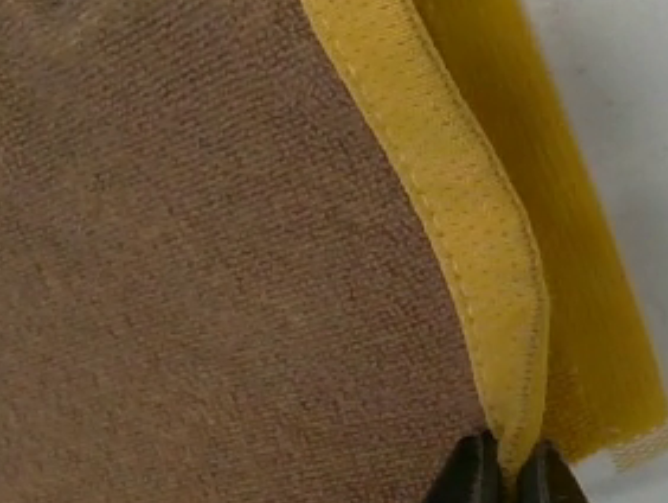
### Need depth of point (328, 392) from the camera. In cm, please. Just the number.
17.5

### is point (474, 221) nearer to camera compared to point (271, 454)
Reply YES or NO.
YES

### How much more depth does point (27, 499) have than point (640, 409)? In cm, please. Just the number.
4.9

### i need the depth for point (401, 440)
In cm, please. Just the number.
17.0

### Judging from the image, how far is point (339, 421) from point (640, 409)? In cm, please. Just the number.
5.6

